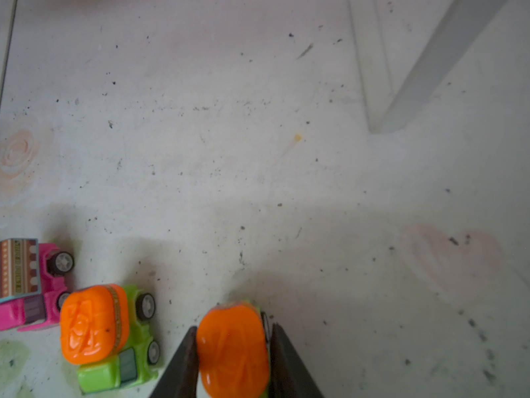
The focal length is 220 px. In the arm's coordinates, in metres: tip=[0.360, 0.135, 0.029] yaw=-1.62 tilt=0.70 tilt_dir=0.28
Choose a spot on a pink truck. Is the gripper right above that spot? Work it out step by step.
Pink truck: pixel (23, 293)
Going straight down, the gripper lands at: (232, 337)
Error right in the picture ~ -0.110 m
Error up in the picture ~ 0.015 m
Picture right, in the arm's axes = (cos(yaw), sin(yaw)) = (cos(-1.62), sin(-1.62)) = (-0.049, -0.999)
Picture up, in the arm's axes = (-sin(yaw), cos(yaw)) = (0.999, -0.049)
Move = error right * picture right + error up * picture up = -0.110 * (-0.049, -0.999) + 0.015 * (0.999, -0.049) = (0.020, 0.109) m
Goal = tip + move = (0.360, 0.135) + (0.020, 0.109) = (0.380, 0.244) m
Distance to move = sqrt(0.020**2 + 0.109**2) = 0.111 m
Lined up (within 0.02 m)? 0.111 >= 0.02, so no
